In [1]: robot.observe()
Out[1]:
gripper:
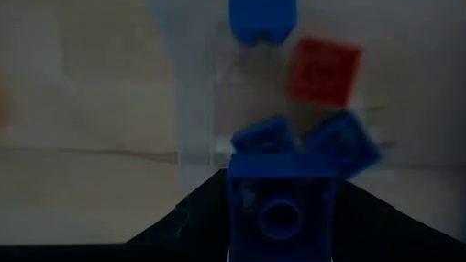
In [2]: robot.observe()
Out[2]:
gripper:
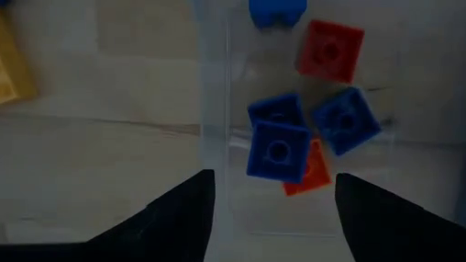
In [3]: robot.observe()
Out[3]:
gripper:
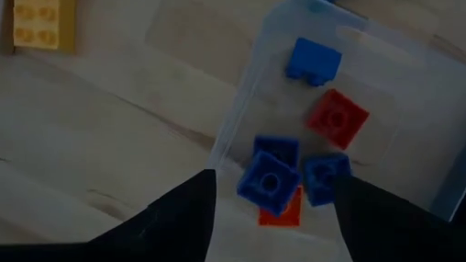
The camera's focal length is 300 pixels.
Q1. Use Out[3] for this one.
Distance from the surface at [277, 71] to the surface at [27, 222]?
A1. 23.9 cm.

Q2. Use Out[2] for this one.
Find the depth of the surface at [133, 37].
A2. 20.9 cm.

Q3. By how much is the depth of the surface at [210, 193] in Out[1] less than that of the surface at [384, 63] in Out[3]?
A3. 14.2 cm.

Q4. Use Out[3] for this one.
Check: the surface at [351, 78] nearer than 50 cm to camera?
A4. Yes.

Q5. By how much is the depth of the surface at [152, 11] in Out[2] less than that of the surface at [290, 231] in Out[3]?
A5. 4.0 cm.

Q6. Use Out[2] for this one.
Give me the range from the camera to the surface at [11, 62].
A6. 20.9 cm.

